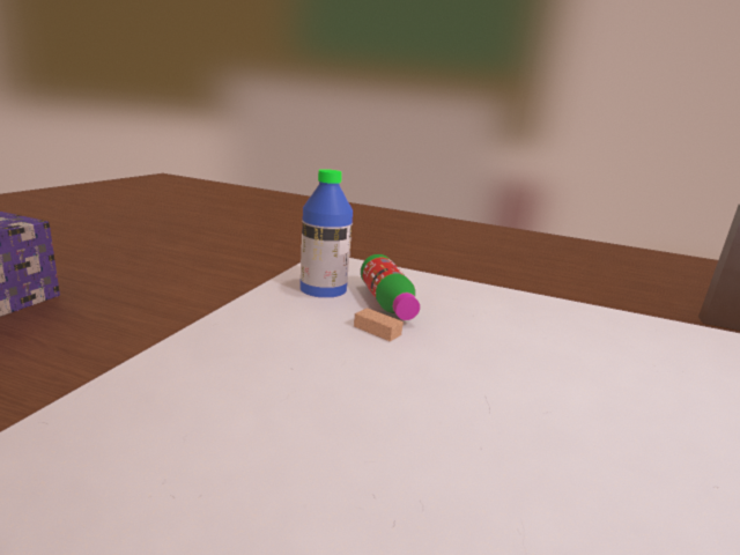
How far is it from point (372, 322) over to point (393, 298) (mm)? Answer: about 47 mm
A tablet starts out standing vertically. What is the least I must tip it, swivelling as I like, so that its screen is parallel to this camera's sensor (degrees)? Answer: about 20 degrees
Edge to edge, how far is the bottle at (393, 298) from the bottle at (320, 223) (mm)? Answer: about 19 mm
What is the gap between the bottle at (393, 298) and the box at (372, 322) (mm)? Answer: about 11 mm
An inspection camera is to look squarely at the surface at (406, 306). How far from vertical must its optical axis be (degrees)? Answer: about 90 degrees
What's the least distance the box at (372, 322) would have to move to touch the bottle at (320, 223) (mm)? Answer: about 78 mm
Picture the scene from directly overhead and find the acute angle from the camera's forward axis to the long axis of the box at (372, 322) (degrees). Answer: about 55 degrees
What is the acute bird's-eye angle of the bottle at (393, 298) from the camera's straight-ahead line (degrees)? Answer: about 17 degrees
